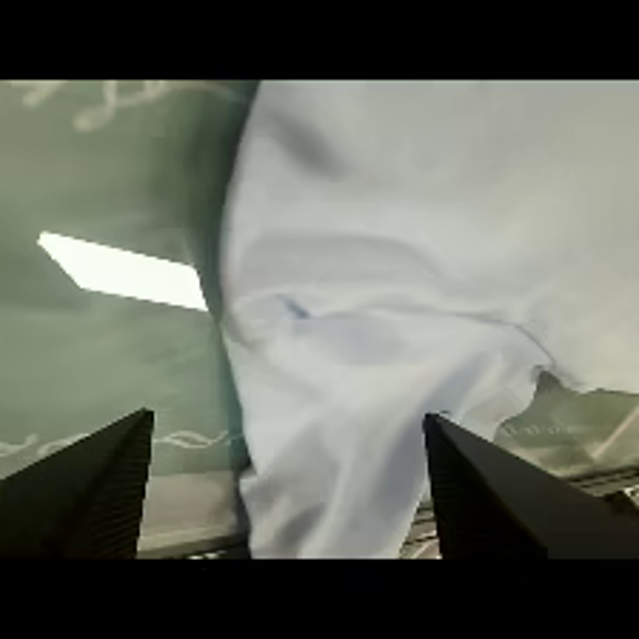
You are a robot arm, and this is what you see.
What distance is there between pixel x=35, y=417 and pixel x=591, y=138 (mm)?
It comes to 212 millimeters.
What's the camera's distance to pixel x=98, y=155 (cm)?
It's roughly 15.6 centimeters from the lens.
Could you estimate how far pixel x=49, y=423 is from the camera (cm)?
Roughly 21.3 centimeters.
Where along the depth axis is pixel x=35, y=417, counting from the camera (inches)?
Depth: 8.2 inches.
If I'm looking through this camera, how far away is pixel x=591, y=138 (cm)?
24.5 centimeters.
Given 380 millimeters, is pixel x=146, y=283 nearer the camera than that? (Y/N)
Y.
